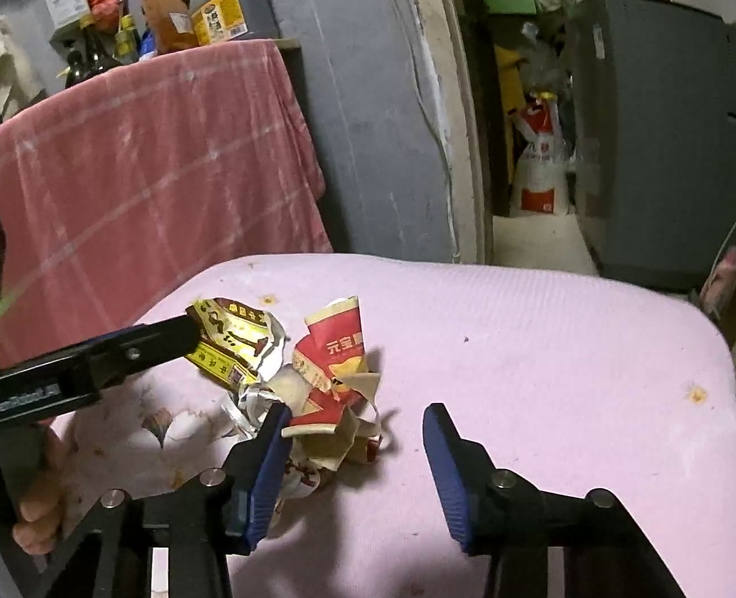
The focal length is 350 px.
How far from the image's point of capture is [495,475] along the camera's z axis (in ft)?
0.243

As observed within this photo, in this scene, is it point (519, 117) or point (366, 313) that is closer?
point (366, 313)

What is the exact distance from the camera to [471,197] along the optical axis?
1.843ft

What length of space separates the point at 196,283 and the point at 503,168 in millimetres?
1296

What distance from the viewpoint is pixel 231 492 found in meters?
0.069

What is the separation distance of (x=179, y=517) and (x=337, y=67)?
604mm

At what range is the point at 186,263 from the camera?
1.175 feet

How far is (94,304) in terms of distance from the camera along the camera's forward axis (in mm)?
257

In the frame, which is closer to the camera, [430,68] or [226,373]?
[226,373]

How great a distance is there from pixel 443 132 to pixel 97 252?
1.638 feet

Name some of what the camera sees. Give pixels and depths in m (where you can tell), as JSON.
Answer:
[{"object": "grey cabinet", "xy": [668, 143]}, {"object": "pink checked cloth", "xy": [130, 171], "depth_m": 0.272}, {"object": "yellow wrapper", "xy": [232, 341], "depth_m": 0.200}, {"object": "red wrappers", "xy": [334, 364], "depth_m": 0.155}]

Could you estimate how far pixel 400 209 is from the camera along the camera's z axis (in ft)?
2.017

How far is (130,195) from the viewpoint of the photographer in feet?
0.909

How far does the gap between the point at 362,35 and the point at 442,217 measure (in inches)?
13.61

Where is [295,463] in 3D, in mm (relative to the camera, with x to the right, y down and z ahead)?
(-26, 59, 113)

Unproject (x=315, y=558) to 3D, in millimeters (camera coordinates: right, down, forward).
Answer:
(-19, 97, 104)

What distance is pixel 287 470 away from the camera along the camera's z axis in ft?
0.358
